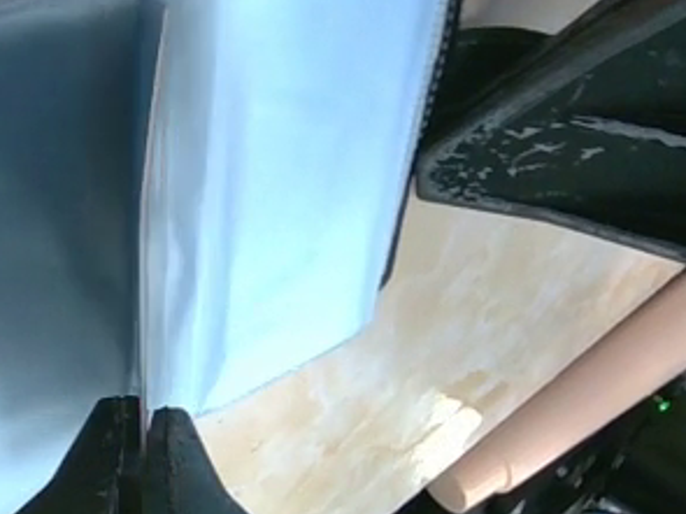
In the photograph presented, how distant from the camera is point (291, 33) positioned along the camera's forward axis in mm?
160

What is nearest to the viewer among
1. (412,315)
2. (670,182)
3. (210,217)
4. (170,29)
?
(170,29)

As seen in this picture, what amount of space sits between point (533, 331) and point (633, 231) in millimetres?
146

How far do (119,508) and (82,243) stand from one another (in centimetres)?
6.9

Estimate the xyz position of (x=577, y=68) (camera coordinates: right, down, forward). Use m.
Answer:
(0.042, -0.035, 0.202)

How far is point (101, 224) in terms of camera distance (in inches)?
6.29

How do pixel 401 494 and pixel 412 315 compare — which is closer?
pixel 412 315

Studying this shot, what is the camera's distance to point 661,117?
20.4 cm

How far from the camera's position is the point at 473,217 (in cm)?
27.4

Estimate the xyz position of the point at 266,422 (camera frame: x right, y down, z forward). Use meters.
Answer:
(-0.019, 0.040, 0.245)

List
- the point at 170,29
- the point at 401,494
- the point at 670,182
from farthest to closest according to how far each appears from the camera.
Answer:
the point at 401,494 > the point at 670,182 > the point at 170,29

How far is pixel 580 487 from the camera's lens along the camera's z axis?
46.4cm

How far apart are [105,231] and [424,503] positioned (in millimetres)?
262

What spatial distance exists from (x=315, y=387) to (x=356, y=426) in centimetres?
3.7

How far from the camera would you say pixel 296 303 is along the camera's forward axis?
200mm

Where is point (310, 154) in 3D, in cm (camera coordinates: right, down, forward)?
(-0.6, -1.8, 18.0)

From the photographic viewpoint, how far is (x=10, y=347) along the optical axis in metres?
0.156

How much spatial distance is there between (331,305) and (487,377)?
0.488ft

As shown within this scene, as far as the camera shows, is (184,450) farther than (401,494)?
No

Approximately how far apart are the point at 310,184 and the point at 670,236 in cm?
7.5

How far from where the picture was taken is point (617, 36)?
19.5 centimetres

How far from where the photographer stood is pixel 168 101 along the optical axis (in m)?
0.152
